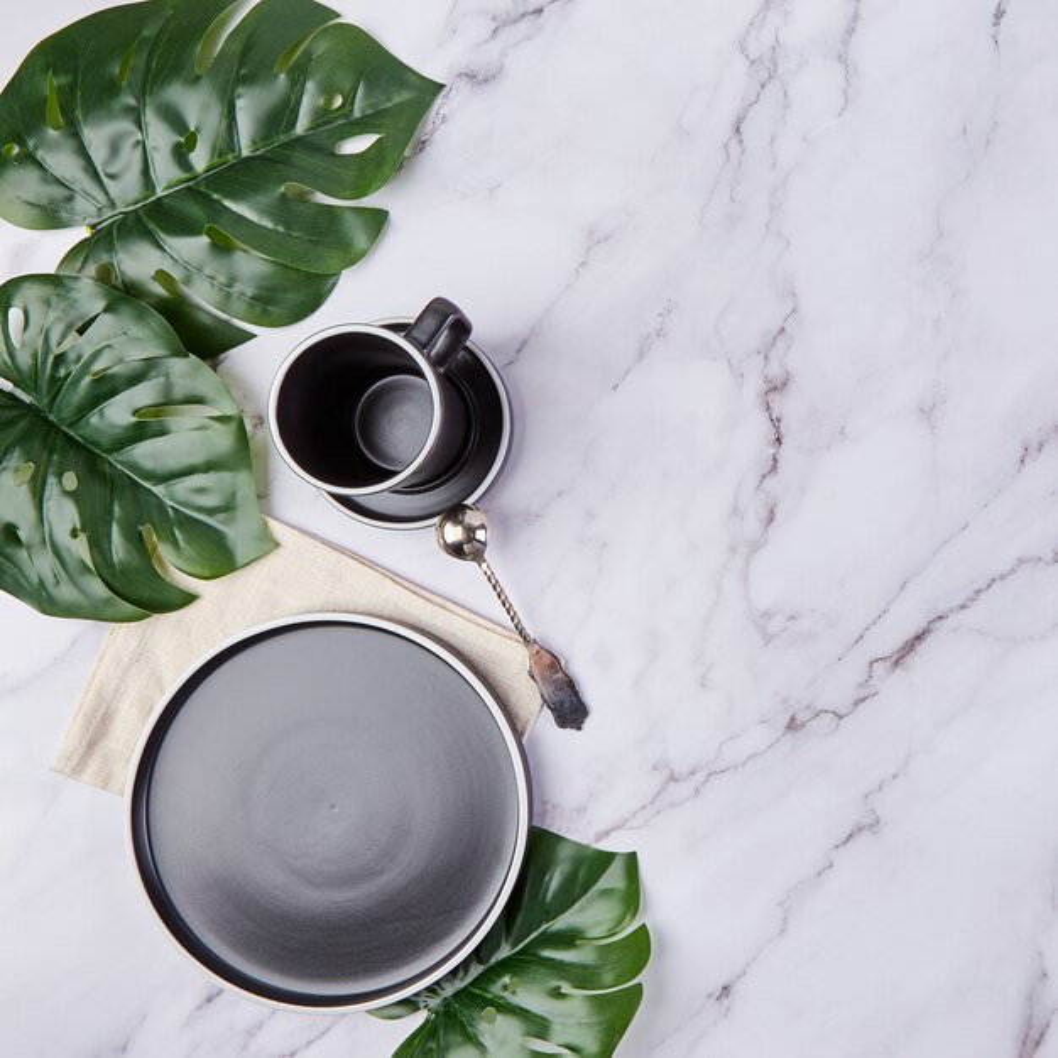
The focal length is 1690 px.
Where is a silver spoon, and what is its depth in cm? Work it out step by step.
Location: (541, 659)
Endpoints: (450, 511), (580, 727)
Size in pixels = sqrt((580 - 450)^2 + (727 - 511)^2) = 252 px
Real size ≈ 13.2 cm
Depth = focal length * real size / size in pixels = 1690 * 13.2 / 252 = 88.5 cm
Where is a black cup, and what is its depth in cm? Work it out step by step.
Location: (374, 404)
Endpoints: (279, 452), (469, 337)
Size in pixels = sqrt((469 - 279)^2 + (452 - 337)^2) = 222 px
Real size ≈ 11.3 cm
Depth = focal length * real size / size in pixels = 1690 * 11.3 / 222 = 86.0 cm
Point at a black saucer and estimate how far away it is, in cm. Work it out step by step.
Location: (470, 462)
Endpoints: (394, 528), (499, 374)
Size in pixels = sqrt((499 - 394)^2 + (528 - 374)^2) = 186 px
Real size ≈ 9.7 cm
Depth = focal length * real size / size in pixels = 1690 * 9.7 / 186 = 88.1 cm
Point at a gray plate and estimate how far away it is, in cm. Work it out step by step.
Location: (330, 812)
Endpoints: (154, 906), (506, 720)
Size in pixels = sqrt((506 - 154)^2 + (906 - 720)^2) = 398 px
Real size ≈ 21.1 cm
Depth = focal length * real size / size in pixels = 1690 * 21.1 / 398 = 89.6 cm
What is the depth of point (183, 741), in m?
0.900
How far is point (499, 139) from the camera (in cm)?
91.0
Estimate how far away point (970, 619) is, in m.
0.887
